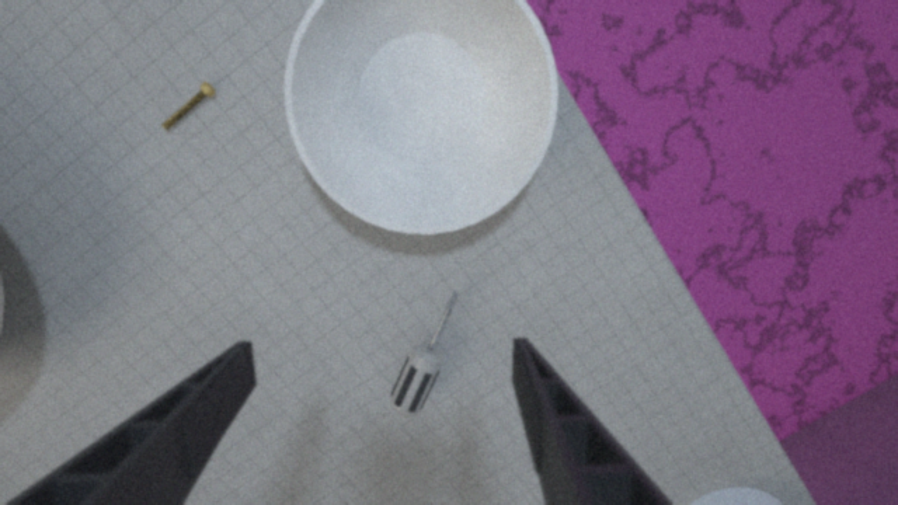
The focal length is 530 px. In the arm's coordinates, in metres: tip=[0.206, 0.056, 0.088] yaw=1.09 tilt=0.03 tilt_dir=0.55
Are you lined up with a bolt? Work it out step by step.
Bolt: pixel (190, 104)
Spot straight below the gripper: (405, 221)
Offset right in the picture ≈ -0.103 m
Offset up in the picture ≈ 0.062 m
Picture right, in the arm's axes = (cos(yaw), sin(yaw)) = (cos(1.09), sin(1.09)) = (0.462, 0.887)
Picture up, in the arm's axes = (-sin(yaw), cos(yaw)) = (-0.887, 0.462)
Move = offset right × picture right + offset up × picture up = -0.103 × (0.462, 0.887) + 0.062 × (-0.887, 0.462) = (-0.103, -0.063) m
New position = tip + move = (0.206, 0.056) + (-0.103, -0.063) = (0.103, -0.007) m
Distance to move = √((-0.103)² + (-0.063)²) = 0.121 m
Lined up (within 0.02 m)? 0.121 ≥ 0.02, so no
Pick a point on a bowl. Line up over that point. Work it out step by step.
Bowl: pixel (421, 107)
Spot straight below the gripper: (405, 221)
Offset right in the picture ≈ 0.011 m
Offset up in the picture ≈ 0.060 m
Picture right, in the arm's axes = (cos(yaw), sin(yaw)) = (cos(1.09), sin(1.09)) = (0.462, 0.887)
Picture up, in the arm's axes = (-sin(yaw), cos(yaw)) = (-0.887, 0.462)
Move = offset right × picture right + offset up × picture up = 0.011 × (0.462, 0.887) + 0.060 × (-0.887, 0.462) = (-0.048, 0.037) m
New position = tip + move = (0.206, 0.056) + (-0.048, 0.037) = (0.158, 0.093) m
Distance to move = √((-0.048)² + 0.037²) = 0.061 m
Lined up already (within 0.02 m)? 0.061 ≥ 0.02, so no
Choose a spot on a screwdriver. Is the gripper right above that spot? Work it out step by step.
Screwdriver: pixel (420, 371)
Spot straight below the gripper: (405, 221)
Offset right in the picture ≈ 0.007 m
Offset up in the picture ≈ -0.081 m
Picture right, in the arm's axes = (cos(yaw), sin(yaw)) = (cos(1.09), sin(1.09)) = (0.462, 0.887)
Picture up, in the arm's axes = (-sin(yaw), cos(yaw)) = (-0.887, 0.462)
Move = offset right × picture right + offset up × picture up = 0.007 × (0.462, 0.887) + (-0.081) × (-0.887, 0.462) = (0.075, -0.031) m
New position = tip + move = (0.206, 0.056) + (0.075, -0.031) = (0.281, 0.025) m
Distance to move = √(0.075² + (-0.031)²) = 0.081 m
Lined up (within 0.02 m)? 0.081 ≥ 0.02, so no
